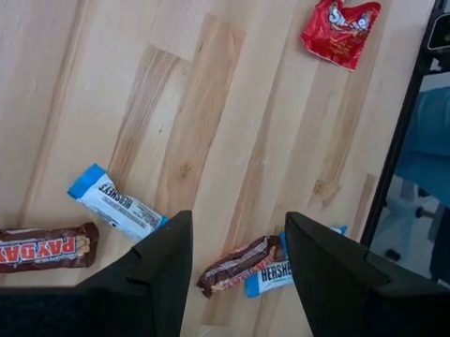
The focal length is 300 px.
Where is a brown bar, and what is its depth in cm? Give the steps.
Pixel: (25, 245)
Edges: (26, 229), (26, 270)
Apparent size = 270 - 229 = 41 px
Actual size ≈ 3.1 cm
Distance = focal length · actual size / apparent size = 300 · 3.1 / 41 = 22.7 cm
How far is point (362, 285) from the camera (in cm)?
6.2
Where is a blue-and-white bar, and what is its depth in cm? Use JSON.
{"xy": [112, 198], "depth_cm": 24.9}
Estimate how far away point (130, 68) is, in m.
0.26
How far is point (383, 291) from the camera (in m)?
0.06
